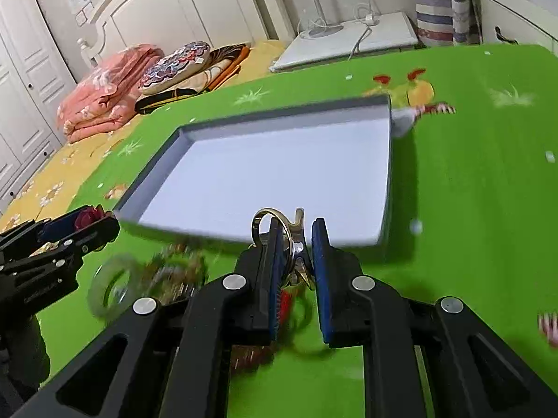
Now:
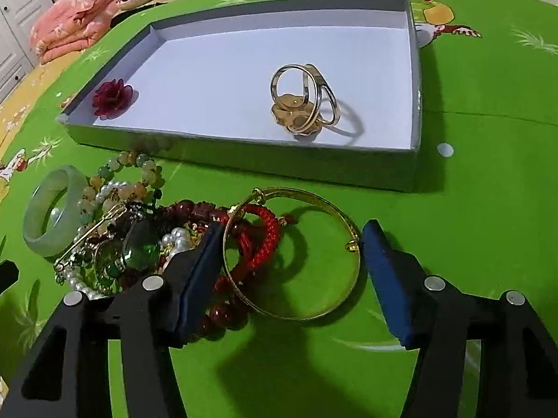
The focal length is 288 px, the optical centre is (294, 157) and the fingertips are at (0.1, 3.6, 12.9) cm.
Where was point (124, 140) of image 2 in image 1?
[172, 237]
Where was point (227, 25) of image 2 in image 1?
[245, 129]
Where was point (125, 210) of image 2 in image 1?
[182, 289]
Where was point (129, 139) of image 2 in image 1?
[177, 236]
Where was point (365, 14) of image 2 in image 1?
[356, 112]
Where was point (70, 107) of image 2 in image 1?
[119, 204]
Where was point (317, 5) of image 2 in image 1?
[314, 110]
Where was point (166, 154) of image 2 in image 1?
[207, 247]
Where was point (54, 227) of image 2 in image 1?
[119, 302]
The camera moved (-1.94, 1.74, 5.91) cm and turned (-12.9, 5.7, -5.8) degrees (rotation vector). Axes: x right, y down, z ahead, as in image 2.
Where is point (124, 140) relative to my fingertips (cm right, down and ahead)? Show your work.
Same point in image 1: (172, 237)
Lens distortion: too large to triangulate
Depth by eye ≈ 17.7 cm
Right of the camera ≈ -11.9 cm
Down from the camera ≈ -1.2 cm
From the fingertips = (right, down, depth) - fingertips = (-11.9, -1.2, 17.7) - (0.1, 3.6, 12.9) = (-12.0, -4.8, 4.8) cm
Would closing now pinch that exact spot? no
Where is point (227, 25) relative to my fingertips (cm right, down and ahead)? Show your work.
Same point in image 1: (245, 129)
Lens distortion: too large to triangulate
Depth by eye ≈ 27.3 cm
Right of the camera ≈ -7.0 cm
Down from the camera ≈ -13.8 cm
From the fingertips = (right, down, depth) - fingertips = (-7.0, -13.8, 27.3) - (0.1, 3.6, 12.9) = (-7.1, -17.4, 14.4) cm
Would closing now pinch that exact spot? no
